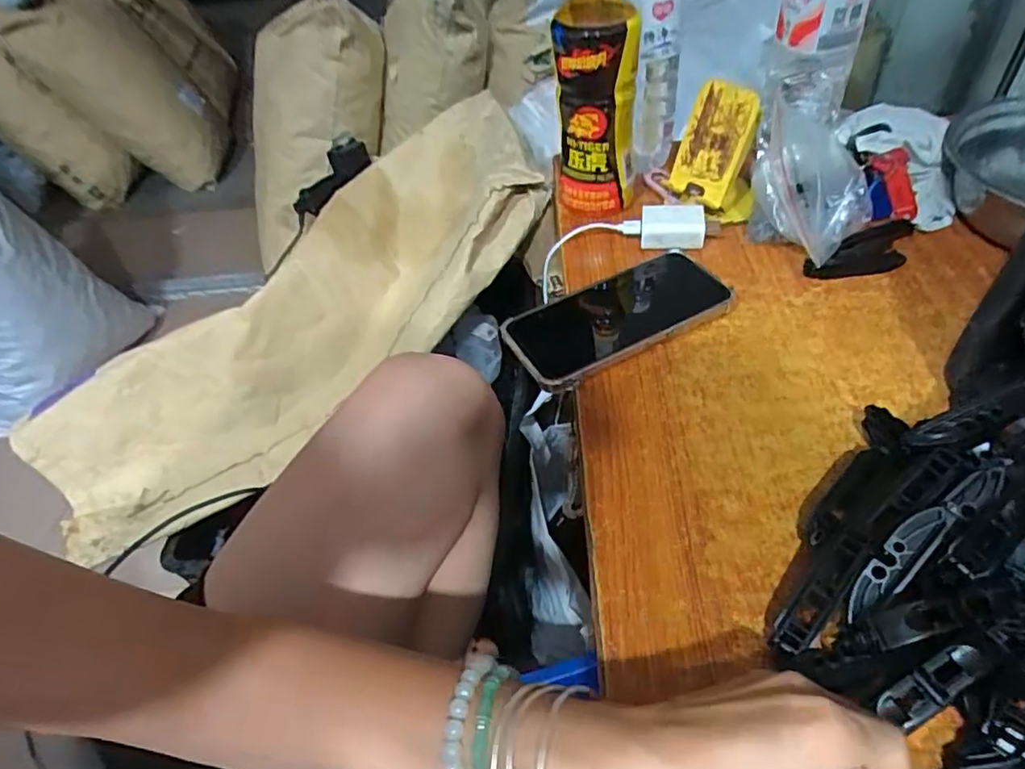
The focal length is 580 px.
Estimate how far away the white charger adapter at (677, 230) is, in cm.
50.5
